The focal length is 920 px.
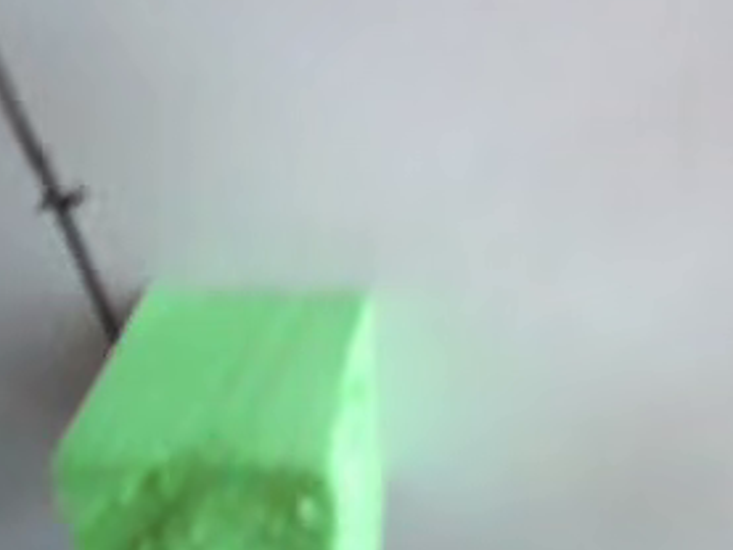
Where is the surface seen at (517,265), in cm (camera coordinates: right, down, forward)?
(1.7, -0.1, 10.4)

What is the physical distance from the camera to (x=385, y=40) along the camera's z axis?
9.3 centimetres

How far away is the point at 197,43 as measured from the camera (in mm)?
96

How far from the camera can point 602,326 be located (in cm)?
10.7

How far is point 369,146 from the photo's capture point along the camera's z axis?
0.099 meters

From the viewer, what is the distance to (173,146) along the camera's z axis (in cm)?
10.4

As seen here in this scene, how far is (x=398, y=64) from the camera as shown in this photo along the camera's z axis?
9.4 centimetres

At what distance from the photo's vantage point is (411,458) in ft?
0.405

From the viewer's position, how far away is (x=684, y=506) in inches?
4.71

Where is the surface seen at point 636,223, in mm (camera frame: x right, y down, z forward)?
(29, -6, 99)

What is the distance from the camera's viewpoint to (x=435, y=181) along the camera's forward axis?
0.328 ft

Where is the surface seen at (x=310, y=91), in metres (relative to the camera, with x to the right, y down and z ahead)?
(-0.006, -0.020, 0.097)
